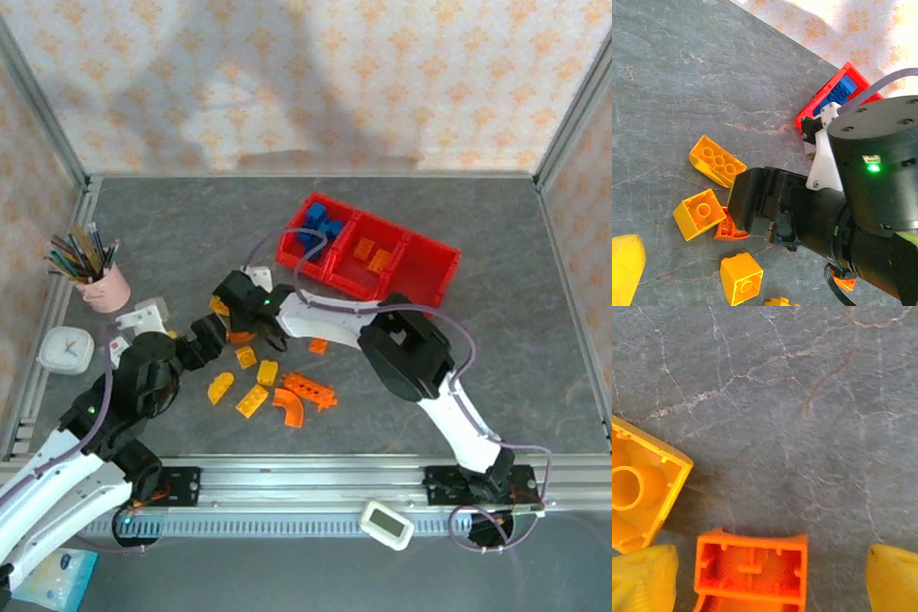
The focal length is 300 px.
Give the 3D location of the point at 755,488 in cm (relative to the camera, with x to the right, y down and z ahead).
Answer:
(-0.3, 1.0, 10.7)

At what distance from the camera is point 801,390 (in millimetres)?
106

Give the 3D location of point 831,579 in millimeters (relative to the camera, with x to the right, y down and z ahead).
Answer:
(22, 39, 101)

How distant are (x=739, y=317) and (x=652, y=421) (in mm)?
51

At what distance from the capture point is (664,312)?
0.384ft

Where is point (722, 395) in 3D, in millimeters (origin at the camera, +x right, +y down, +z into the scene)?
(-16, -23, 111)

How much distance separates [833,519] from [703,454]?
51 mm

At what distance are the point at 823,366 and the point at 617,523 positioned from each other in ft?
0.286

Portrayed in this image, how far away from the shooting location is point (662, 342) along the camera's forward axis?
11.6cm

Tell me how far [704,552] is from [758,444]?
4.0 cm

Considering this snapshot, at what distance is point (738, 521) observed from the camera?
10.7 cm

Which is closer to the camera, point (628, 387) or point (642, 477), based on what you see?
point (642, 477)

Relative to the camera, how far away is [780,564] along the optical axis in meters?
0.089

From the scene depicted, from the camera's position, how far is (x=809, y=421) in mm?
105

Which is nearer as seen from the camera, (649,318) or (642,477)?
(642,477)

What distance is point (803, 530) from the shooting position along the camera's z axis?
0.103 metres

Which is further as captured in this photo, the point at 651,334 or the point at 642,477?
the point at 651,334

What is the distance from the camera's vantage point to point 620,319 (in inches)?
4.73

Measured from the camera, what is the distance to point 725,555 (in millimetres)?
92

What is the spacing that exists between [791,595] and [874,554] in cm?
2.6

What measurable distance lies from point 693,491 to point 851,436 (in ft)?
0.194
